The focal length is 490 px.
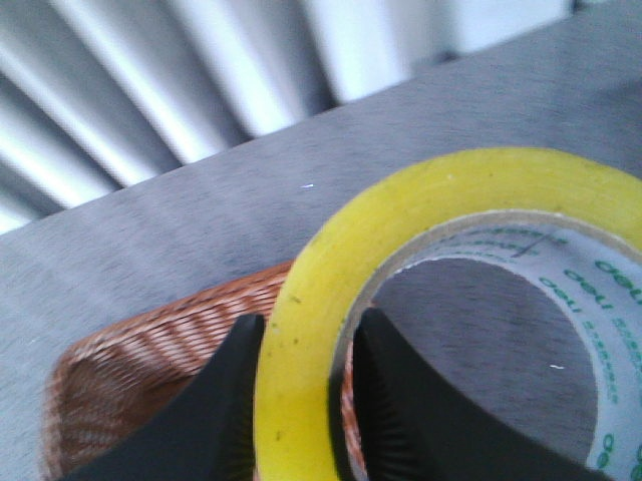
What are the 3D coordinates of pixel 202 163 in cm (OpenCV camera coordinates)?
(-13.4, -6.1, 55.3)

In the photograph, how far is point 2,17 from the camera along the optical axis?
0.39 metres

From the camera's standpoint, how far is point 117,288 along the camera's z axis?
48.7cm

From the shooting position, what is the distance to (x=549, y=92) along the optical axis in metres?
0.48

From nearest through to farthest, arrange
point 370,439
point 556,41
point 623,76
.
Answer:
1. point 370,439
2. point 623,76
3. point 556,41

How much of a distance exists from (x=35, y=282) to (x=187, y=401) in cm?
52.7

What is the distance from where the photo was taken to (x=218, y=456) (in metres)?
0.06

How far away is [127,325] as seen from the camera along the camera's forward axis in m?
0.38

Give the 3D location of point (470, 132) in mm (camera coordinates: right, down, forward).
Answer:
(145, -84, 481)

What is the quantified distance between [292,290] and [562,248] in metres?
0.07

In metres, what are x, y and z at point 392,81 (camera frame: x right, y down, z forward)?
(0.075, -0.145, 0.521)

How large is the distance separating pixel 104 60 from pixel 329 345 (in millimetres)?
423

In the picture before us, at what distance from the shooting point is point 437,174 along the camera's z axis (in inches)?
3.98

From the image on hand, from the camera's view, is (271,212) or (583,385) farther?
(271,212)

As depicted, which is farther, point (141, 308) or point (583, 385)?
point (141, 308)

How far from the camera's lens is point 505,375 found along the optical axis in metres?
0.35

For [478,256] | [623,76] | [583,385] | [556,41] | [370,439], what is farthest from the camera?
[556,41]

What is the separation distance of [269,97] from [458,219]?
0.43m

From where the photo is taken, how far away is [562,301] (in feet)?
0.48

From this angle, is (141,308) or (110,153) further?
(110,153)

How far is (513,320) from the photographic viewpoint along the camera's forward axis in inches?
14.66

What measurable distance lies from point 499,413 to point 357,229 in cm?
29.9

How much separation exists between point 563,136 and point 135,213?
43.4cm
